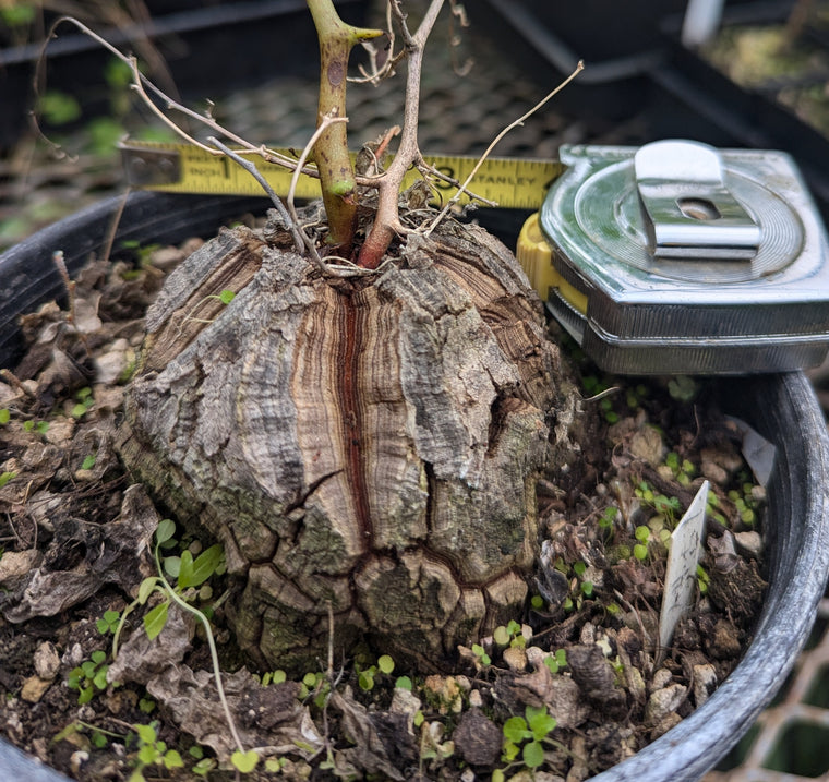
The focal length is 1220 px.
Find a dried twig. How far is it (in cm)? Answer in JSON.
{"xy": [495, 141], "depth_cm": 25.6}
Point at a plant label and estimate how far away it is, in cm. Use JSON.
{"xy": [683, 566], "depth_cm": 23.9}
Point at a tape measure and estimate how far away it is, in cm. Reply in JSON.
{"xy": [238, 181], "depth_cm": 32.2}
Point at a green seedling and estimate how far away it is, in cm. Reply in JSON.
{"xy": [178, 596], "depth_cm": 23.0}
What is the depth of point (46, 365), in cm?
28.0
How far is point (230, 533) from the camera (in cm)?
22.7
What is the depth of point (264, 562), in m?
0.226
